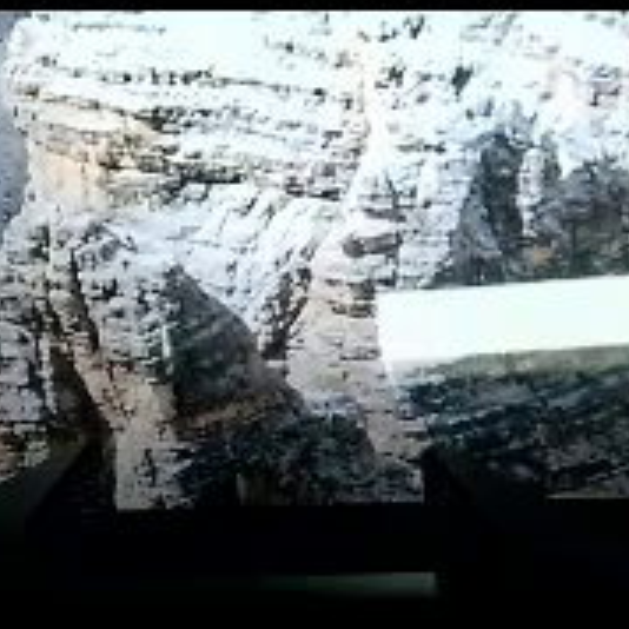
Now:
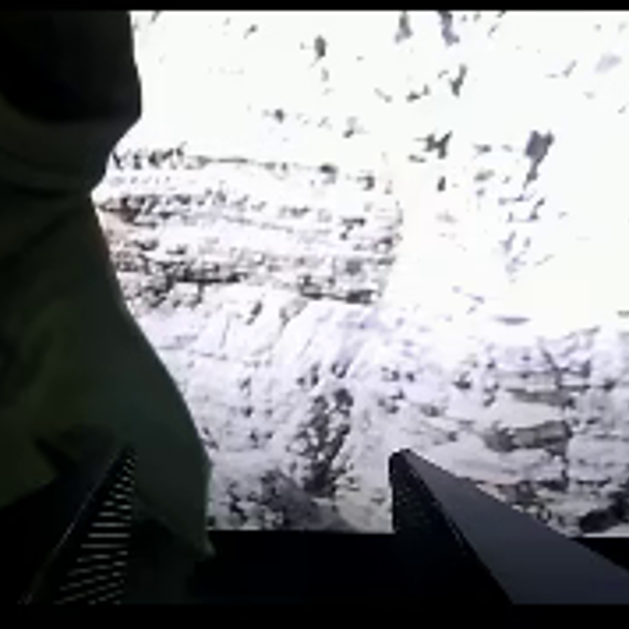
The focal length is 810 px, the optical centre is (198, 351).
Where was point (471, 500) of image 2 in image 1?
on the gripper
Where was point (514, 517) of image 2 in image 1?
on the gripper
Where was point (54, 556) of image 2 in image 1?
on the gripper
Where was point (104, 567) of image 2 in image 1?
on the gripper
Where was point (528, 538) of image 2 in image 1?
on the gripper
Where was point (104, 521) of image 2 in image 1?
on the gripper
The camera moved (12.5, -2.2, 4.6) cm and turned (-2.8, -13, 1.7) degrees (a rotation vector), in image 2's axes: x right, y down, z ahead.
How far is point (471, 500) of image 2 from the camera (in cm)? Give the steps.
Match in image 1: it moves with the camera, so can't triangulate
Depth by eye: about 13.6 cm
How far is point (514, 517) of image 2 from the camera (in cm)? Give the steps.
Match in image 1: it moves with the camera, so can't triangulate
Depth by eye: about 12.4 cm
